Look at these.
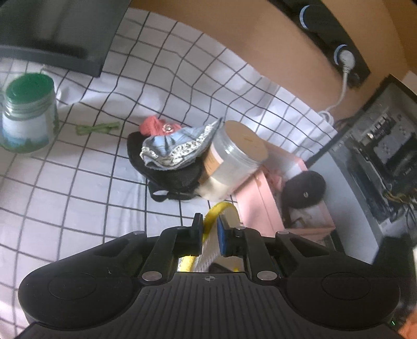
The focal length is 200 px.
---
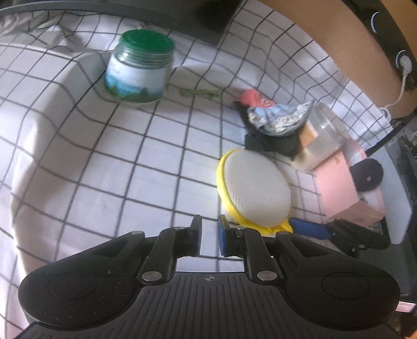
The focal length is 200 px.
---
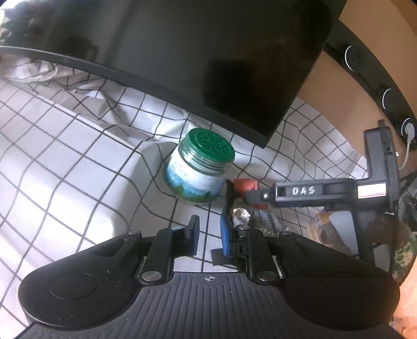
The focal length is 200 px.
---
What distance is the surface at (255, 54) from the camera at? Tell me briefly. Roughly 21.3 centimeters from the viewpoint.
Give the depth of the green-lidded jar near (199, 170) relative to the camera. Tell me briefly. Close to 22.0 centimeters.
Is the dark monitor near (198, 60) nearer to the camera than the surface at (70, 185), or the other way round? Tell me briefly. It's the surface at (70, 185).
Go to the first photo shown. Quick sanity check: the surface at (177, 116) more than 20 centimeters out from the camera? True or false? true
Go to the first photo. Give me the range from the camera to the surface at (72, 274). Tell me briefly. 5.0 centimeters or so.
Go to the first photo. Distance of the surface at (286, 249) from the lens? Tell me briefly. It's 7.8 centimeters away.
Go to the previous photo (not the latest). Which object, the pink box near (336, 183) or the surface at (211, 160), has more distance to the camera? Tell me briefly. The pink box near (336, 183), it's more distant.
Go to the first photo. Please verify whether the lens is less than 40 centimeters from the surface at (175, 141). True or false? true
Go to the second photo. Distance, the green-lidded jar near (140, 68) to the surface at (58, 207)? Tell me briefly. That's roughly 15.3 centimeters.
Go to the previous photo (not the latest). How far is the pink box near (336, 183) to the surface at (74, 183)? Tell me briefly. approx 35.3 centimeters
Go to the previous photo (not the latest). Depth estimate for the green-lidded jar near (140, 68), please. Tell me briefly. Depth: 17.0 centimeters.
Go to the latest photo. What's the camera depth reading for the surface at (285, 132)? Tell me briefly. Its depth is about 37.6 centimeters.
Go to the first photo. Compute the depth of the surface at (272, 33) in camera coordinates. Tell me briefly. Approximately 29.3 centimeters.
